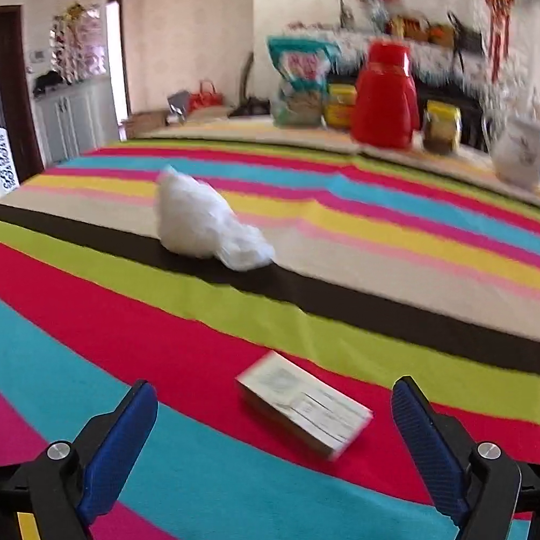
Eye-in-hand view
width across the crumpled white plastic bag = 5.6 centimeters
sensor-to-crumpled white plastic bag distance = 27.0 centimeters
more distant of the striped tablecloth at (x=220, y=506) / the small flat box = the small flat box
